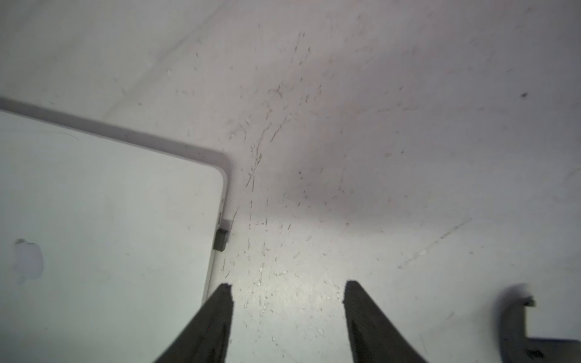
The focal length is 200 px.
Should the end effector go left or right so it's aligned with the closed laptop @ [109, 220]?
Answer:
left
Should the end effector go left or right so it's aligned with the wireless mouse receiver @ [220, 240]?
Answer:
left
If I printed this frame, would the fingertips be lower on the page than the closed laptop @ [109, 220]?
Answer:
yes
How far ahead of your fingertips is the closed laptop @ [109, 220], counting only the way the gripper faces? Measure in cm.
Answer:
6.2
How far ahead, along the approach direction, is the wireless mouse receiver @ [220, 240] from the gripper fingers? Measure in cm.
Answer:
5.1
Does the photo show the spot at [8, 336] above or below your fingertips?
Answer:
below
